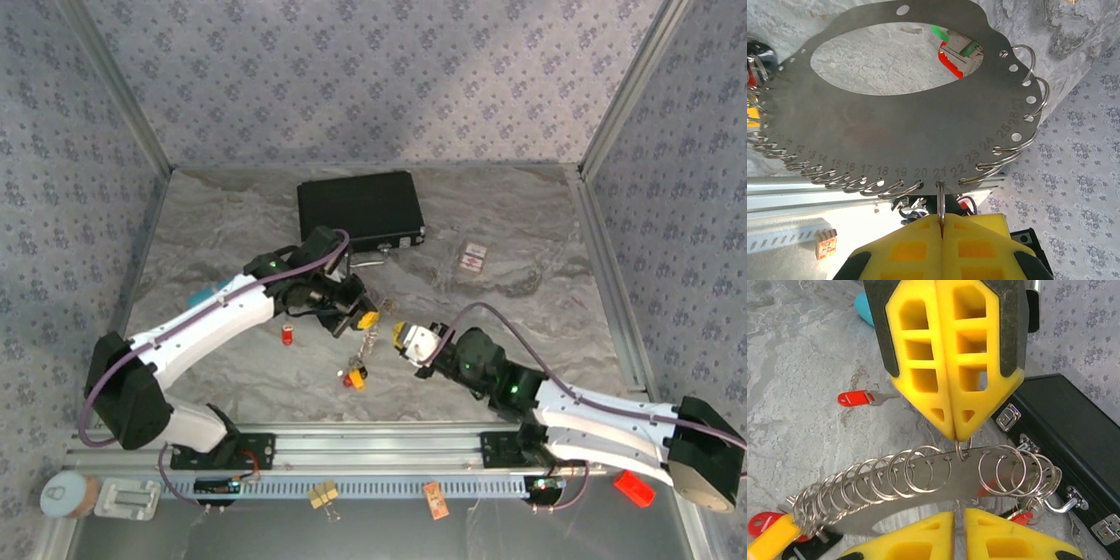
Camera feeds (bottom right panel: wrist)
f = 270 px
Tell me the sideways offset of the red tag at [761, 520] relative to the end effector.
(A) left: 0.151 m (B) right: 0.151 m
(A)
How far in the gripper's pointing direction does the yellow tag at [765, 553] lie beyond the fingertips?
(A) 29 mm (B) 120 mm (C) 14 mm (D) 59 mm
(D)
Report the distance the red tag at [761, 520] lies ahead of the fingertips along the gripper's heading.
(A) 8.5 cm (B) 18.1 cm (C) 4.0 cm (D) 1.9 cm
(A)
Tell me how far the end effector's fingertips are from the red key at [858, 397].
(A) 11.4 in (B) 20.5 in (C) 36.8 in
(A)
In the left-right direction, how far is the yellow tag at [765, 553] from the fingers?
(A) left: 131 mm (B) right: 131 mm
(A)
